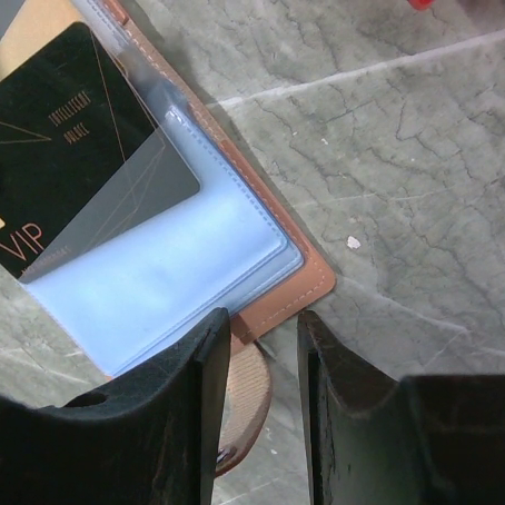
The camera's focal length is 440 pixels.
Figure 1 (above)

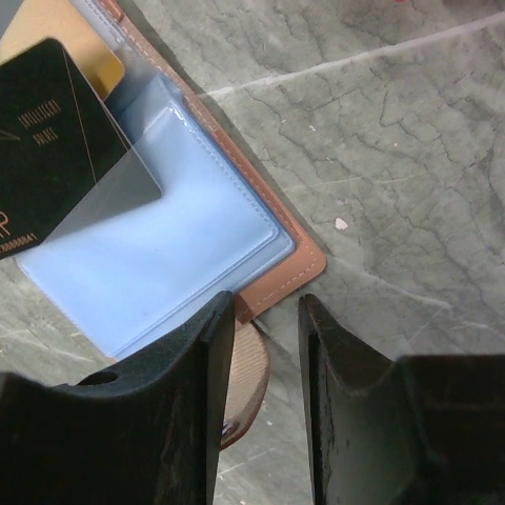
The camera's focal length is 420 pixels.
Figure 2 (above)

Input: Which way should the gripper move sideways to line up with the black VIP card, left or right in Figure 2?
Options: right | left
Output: left
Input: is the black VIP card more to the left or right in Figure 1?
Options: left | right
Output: left
